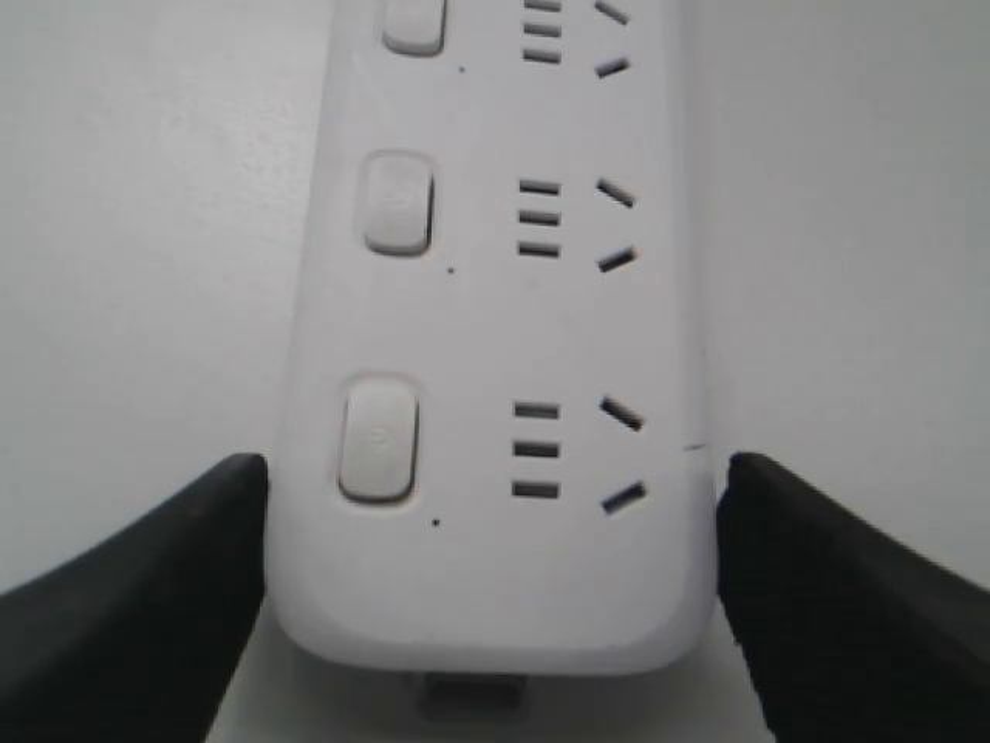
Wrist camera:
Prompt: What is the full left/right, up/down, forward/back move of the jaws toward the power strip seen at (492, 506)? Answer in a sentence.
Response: The power strip is 0.1 inches to the left, 0.3 inches up and 0.1 inches back.

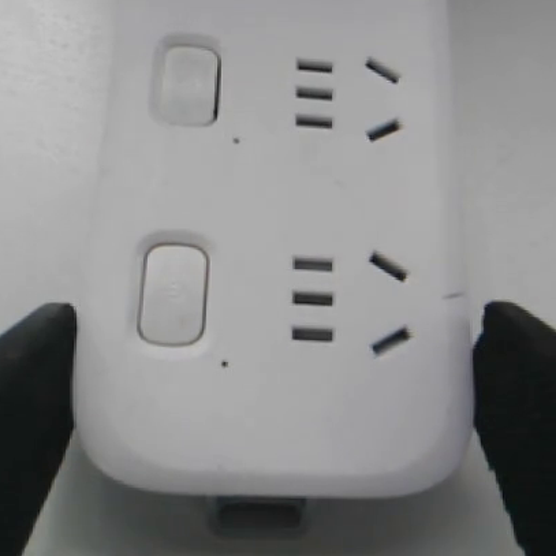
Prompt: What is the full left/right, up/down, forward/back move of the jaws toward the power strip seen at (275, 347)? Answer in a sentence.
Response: The power strip is 0.1 inches to the left, 0.3 inches up and 0.1 inches back.

